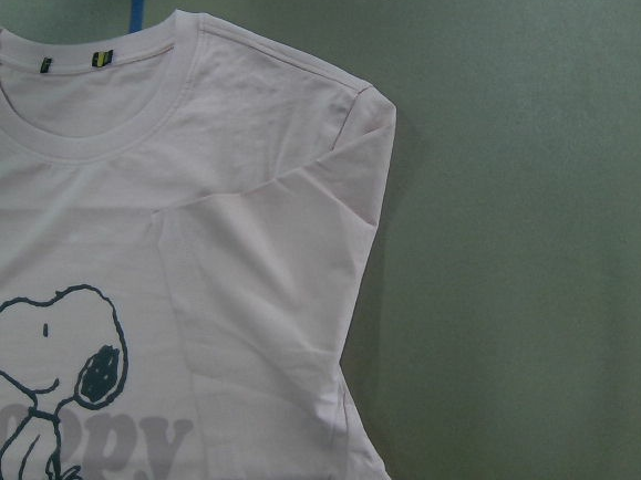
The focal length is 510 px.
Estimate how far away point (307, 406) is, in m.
0.300
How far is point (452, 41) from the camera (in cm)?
32.5
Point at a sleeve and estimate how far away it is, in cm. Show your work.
Position in the image: (264, 261)
Edges: (157, 244), (360, 281)
Apparent size = sqrt((360 - 157)**2 + (281 - 244)**2) = 206 px
True size ~ 13.8 cm
Distance = focal length * true size / apparent size = 510 * 13.8 / 206 = 34.2 cm
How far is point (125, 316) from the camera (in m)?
0.334
